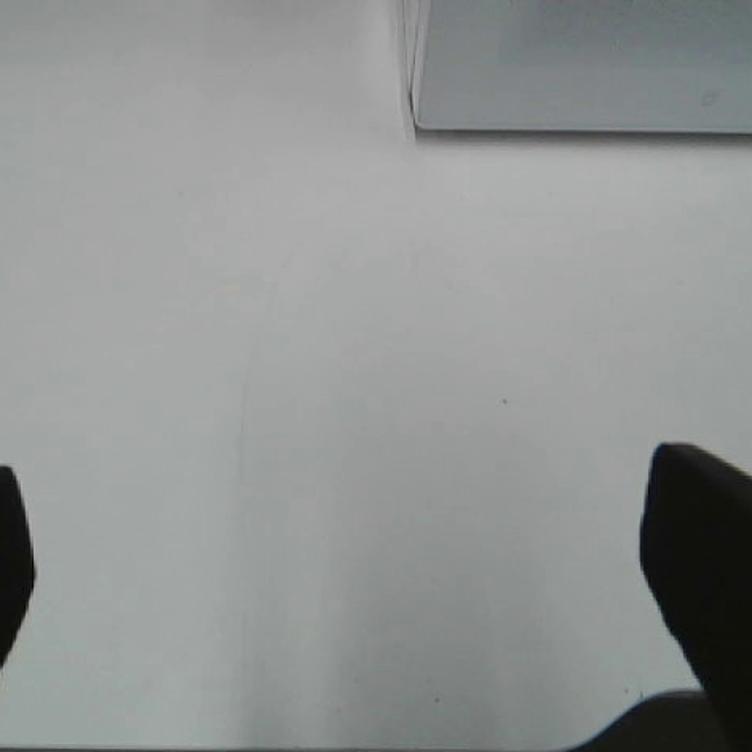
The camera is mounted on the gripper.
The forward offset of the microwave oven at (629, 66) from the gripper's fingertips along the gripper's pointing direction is 385 mm.
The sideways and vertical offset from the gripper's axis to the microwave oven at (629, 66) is 175 mm to the right and 62 mm up.
